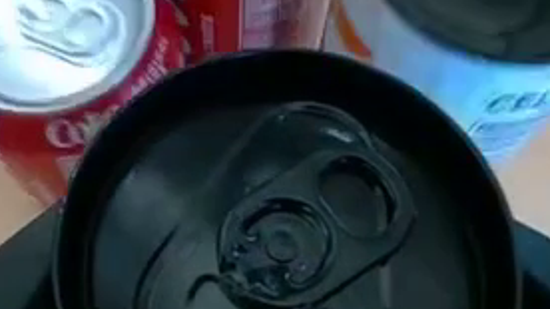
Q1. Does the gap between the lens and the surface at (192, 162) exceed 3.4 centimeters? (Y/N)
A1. Y

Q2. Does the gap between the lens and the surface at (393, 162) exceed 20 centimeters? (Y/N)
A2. N

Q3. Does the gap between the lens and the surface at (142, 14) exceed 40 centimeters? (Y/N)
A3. N

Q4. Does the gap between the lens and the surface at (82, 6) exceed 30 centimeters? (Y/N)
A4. N

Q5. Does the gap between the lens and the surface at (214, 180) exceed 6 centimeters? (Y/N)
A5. Y

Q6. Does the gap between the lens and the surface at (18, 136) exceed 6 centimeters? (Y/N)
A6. Y

